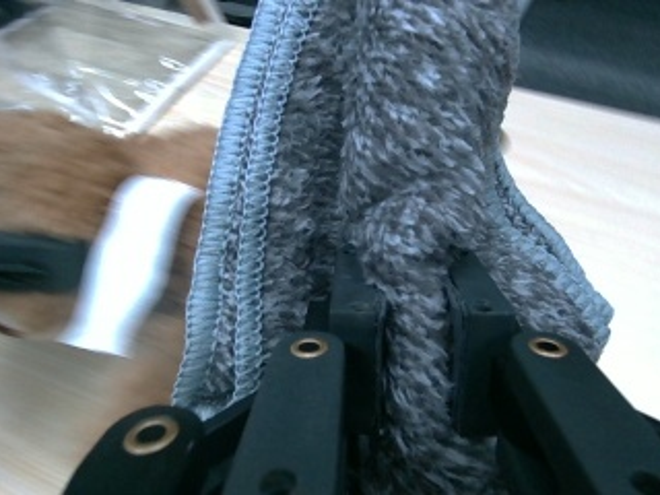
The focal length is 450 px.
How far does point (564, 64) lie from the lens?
1449 millimetres

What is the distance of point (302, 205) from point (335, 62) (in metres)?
0.032

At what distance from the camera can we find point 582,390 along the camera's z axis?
0.060m

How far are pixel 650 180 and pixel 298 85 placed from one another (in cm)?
36.8

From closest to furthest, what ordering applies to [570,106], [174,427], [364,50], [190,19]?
[174,427] < [364,50] < [570,106] < [190,19]

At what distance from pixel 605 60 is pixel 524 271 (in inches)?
68.58

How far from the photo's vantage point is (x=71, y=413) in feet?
0.917

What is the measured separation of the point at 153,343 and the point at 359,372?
0.259m

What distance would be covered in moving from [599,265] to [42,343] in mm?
386

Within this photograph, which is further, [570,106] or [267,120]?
[570,106]

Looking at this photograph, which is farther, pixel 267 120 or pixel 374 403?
pixel 267 120

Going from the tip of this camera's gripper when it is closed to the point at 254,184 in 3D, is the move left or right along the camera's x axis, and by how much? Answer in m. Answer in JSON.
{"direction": "left", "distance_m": 0.034}

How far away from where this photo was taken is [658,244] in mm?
313

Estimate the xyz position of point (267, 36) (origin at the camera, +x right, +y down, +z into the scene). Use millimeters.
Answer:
(-14, -48, 102)

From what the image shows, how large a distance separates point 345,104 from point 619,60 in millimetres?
1779

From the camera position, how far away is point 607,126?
39.0 cm

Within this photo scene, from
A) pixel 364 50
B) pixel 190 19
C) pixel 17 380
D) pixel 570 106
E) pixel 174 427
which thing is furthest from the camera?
pixel 190 19

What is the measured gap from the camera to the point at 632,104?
1316mm

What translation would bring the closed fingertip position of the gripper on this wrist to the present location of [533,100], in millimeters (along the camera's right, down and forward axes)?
(180, -152, 308)

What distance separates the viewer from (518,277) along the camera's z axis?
9.8 cm

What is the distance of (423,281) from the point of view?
84mm

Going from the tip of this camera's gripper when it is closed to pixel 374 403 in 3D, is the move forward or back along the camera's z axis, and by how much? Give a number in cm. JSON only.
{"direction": "back", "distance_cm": 3.4}

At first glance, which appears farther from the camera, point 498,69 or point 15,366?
point 15,366

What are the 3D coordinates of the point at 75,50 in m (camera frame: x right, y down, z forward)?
(-0.282, -0.220, 0.517)

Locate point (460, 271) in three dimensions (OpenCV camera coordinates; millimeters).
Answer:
(26, 5, 85)

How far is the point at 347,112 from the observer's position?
0.303 ft

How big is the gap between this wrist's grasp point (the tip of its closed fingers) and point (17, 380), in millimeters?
290
